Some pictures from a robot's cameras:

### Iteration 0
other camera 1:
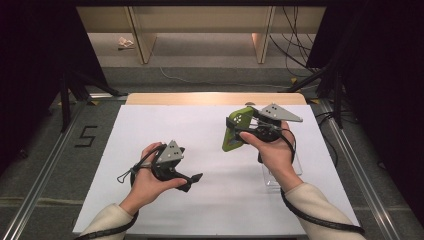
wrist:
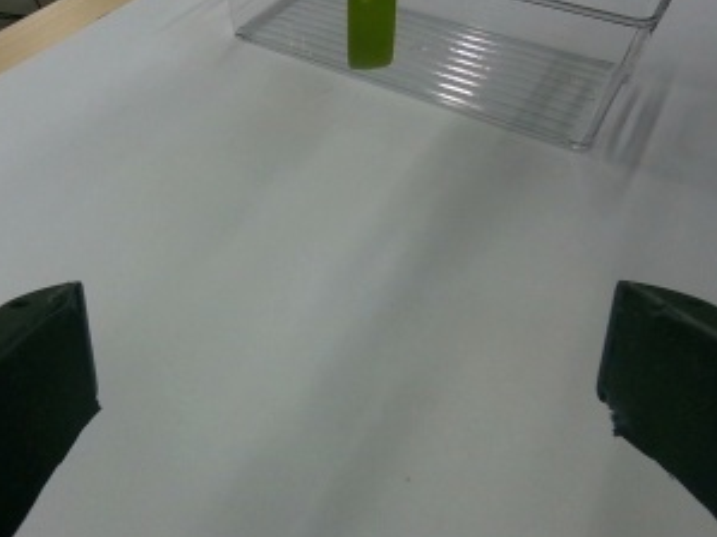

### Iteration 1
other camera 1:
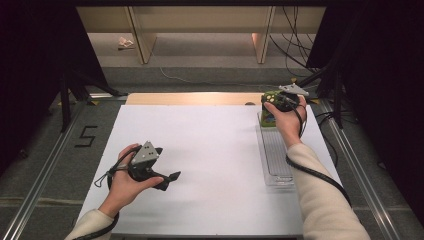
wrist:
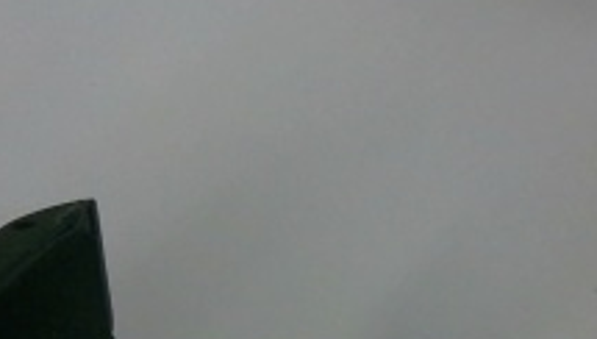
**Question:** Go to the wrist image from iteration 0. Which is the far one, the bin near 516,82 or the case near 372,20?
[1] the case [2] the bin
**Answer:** 2

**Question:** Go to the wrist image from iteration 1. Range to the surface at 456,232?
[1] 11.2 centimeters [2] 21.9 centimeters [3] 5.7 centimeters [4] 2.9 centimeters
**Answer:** 2

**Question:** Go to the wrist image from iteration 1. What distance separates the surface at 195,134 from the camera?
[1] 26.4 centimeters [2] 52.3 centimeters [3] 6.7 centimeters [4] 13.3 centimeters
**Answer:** 1

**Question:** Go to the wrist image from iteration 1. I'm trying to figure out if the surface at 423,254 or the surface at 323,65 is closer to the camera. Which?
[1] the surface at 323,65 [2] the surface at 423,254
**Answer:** 2

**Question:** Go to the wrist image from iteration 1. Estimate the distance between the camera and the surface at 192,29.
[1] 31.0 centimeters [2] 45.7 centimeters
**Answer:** 1

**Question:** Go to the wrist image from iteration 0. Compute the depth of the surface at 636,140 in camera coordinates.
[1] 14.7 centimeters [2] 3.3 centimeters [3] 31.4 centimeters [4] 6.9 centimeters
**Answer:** 3

